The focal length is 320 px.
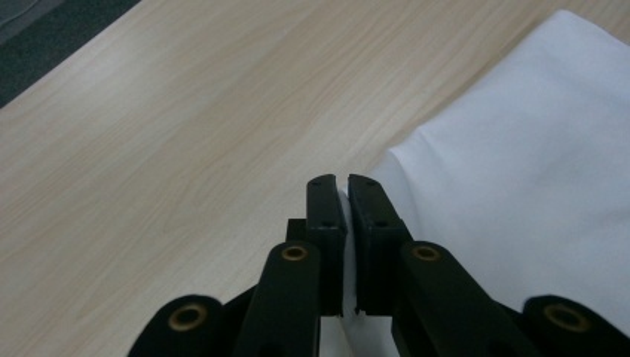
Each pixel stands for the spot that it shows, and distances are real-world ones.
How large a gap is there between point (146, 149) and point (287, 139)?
0.103m

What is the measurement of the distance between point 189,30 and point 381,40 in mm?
156

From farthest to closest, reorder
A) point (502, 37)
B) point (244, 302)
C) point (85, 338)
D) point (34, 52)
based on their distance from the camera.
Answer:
point (34, 52), point (502, 37), point (85, 338), point (244, 302)

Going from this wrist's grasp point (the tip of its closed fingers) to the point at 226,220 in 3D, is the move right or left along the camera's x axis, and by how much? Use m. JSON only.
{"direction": "left", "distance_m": 0.069}

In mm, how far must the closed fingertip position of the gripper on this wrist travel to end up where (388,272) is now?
39

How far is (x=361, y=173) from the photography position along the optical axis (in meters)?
0.223

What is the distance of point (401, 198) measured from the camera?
213mm

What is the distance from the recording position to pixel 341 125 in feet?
0.766

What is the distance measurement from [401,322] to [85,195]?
0.780 feet

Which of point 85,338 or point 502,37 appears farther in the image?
point 502,37

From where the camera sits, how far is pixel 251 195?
0.221 metres

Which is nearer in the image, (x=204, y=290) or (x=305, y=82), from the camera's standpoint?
(x=204, y=290)

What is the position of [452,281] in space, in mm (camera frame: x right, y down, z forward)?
(26, 20, 62)

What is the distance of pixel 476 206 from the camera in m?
0.211

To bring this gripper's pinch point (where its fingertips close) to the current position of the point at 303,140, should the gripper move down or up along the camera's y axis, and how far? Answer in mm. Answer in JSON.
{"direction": "up", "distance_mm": 35}

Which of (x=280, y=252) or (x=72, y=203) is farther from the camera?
(x=72, y=203)

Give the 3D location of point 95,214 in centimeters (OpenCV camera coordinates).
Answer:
(-15.1, 2.5, 22.0)

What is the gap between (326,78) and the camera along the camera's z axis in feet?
0.807

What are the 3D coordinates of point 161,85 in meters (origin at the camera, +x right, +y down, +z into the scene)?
(-0.119, -0.072, 0.249)

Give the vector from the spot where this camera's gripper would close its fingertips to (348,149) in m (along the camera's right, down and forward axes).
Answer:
(0.014, -0.028, 0.114)

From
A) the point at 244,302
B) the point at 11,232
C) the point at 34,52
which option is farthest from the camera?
the point at 34,52

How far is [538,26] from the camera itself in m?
0.254

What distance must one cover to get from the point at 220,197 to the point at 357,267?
15.5cm

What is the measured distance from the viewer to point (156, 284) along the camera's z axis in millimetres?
205

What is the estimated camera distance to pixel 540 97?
0.763 feet

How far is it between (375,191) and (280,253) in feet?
0.129

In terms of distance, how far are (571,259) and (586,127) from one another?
9.5 centimetres
